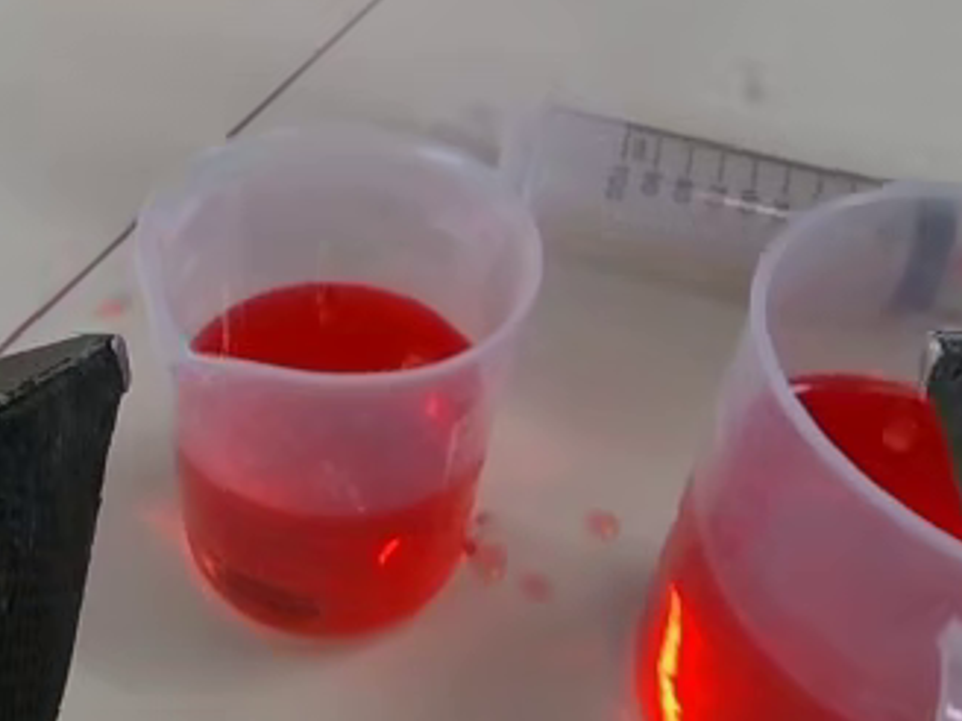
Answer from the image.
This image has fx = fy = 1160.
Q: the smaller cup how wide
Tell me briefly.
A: That'd be about 64 millimeters.
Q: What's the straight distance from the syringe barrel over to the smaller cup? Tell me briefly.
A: Roughly 177 millimeters.
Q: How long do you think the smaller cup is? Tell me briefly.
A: It measures roughly 105 millimeters.
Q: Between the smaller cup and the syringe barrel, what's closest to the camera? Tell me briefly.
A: Looks like the smaller cup.
